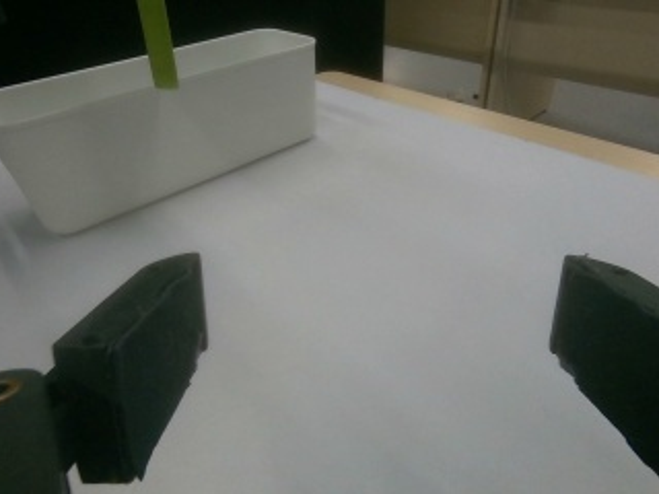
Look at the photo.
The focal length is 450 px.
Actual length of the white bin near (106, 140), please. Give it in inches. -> approximately 10.0 inches
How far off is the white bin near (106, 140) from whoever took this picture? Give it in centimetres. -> approximately 32.8 centimetres
